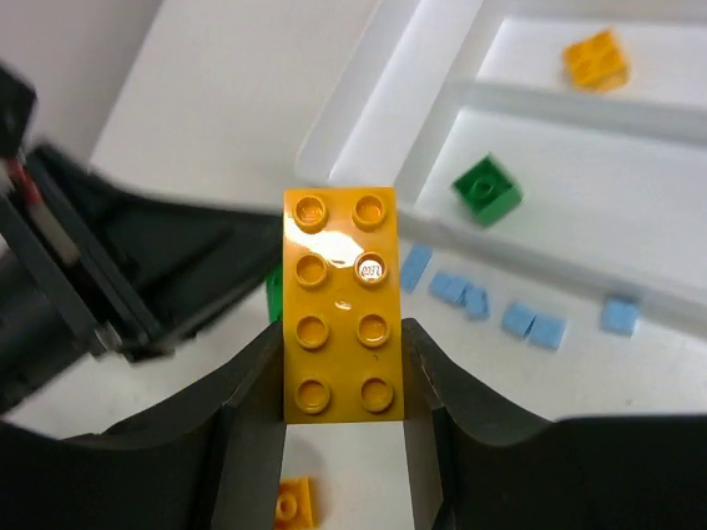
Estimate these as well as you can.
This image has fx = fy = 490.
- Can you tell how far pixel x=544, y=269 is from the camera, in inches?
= 11.8
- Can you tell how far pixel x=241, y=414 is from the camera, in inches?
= 3.3
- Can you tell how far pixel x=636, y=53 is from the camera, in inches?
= 12.3
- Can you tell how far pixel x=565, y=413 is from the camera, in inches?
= 10.7
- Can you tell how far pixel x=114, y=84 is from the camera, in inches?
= 28.7
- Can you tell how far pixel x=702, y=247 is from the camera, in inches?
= 10.3
